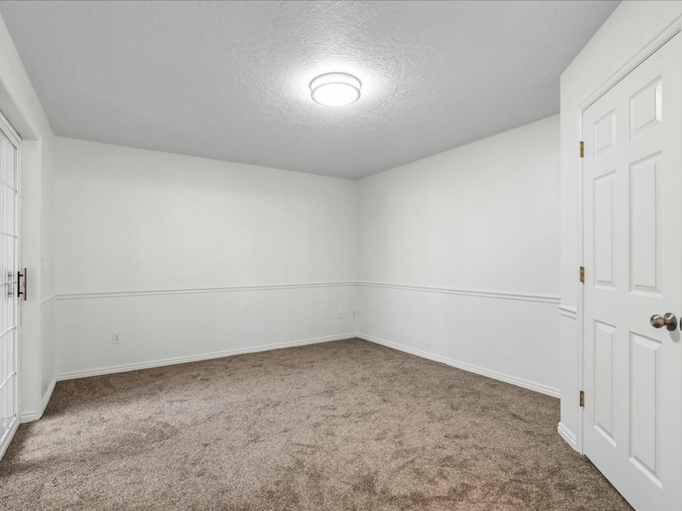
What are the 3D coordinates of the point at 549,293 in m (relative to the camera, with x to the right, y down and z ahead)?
(1.90, 0.35, 3.40)

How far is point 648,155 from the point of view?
5.58ft

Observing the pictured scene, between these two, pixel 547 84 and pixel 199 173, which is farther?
pixel 199 173

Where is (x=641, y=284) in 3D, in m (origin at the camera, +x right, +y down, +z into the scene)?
(1.41, 0.14, 1.76)

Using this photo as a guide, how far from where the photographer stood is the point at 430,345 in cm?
458

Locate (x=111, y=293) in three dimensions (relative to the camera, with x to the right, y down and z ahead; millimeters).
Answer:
(-2526, 419, 4023)

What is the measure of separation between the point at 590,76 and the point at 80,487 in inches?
146

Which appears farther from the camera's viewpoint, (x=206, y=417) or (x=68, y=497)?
(x=206, y=417)

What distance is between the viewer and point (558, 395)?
3.30 metres

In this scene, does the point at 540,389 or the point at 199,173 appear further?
the point at 199,173

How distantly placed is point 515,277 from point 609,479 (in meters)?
1.96

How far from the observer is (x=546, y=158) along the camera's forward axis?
3.42 meters

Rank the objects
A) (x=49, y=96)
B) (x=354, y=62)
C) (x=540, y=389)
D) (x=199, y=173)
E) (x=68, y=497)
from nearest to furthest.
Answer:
(x=68, y=497)
(x=354, y=62)
(x=49, y=96)
(x=540, y=389)
(x=199, y=173)

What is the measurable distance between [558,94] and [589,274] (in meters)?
1.53

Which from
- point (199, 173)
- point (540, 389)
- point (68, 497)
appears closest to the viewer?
point (68, 497)

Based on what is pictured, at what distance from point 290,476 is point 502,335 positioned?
2600 mm

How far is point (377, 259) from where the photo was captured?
18.0 feet

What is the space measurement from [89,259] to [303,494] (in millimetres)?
3424

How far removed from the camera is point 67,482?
2033mm

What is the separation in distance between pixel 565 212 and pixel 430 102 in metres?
1.33

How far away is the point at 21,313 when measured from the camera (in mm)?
2744

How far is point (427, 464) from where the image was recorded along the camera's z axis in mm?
2212

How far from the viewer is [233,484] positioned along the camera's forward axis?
79.5 inches
